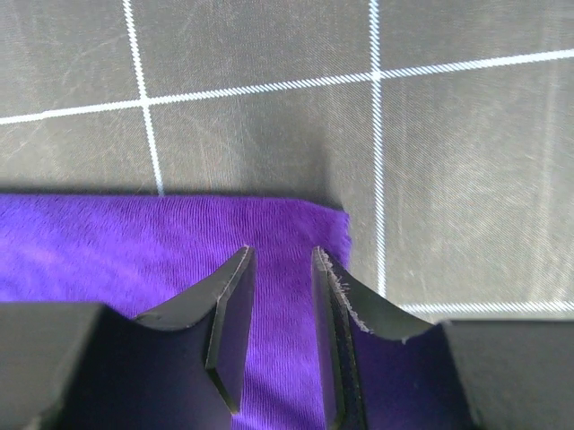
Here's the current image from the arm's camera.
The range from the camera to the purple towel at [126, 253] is 6.8 in.
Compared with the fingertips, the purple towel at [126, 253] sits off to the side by 3.1 in left.
